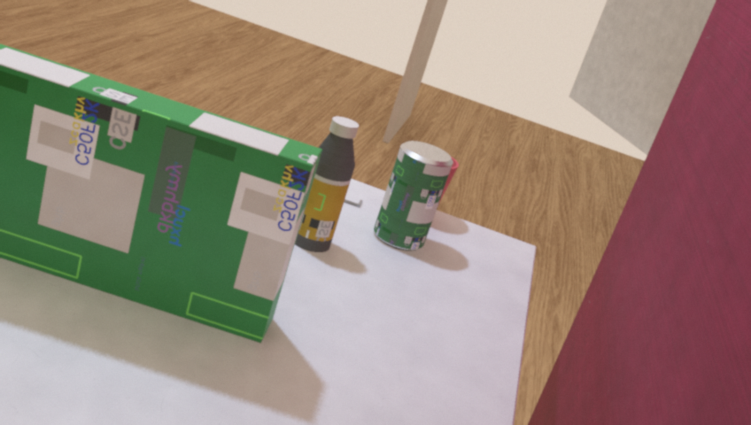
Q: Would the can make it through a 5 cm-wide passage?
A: no
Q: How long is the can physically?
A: around 13.2 cm
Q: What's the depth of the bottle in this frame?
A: around 98.6 cm
